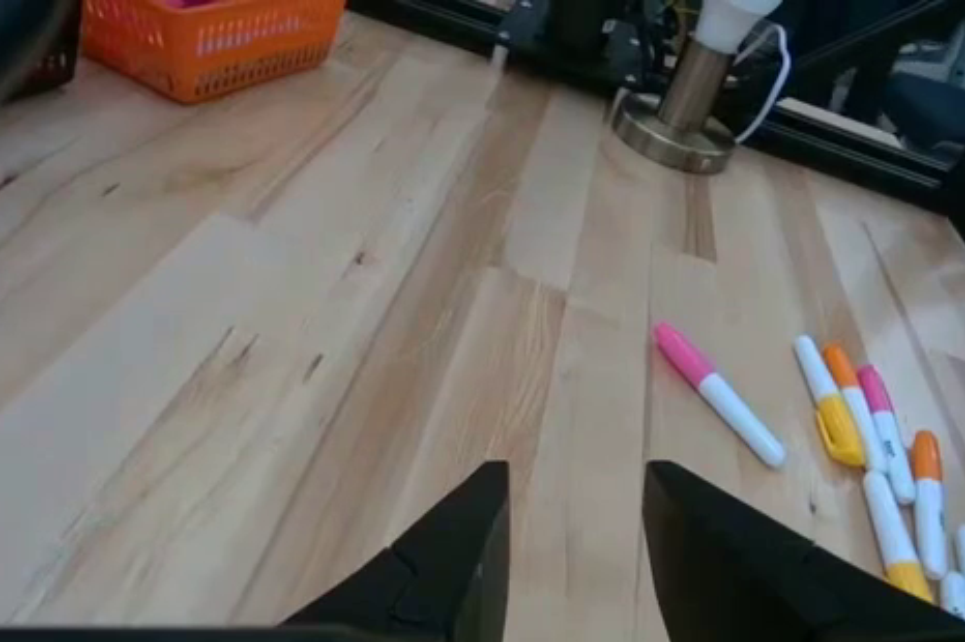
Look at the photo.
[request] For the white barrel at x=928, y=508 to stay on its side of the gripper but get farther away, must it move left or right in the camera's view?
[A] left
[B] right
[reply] [B] right
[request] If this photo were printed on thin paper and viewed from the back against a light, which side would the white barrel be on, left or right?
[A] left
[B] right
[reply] [A] left
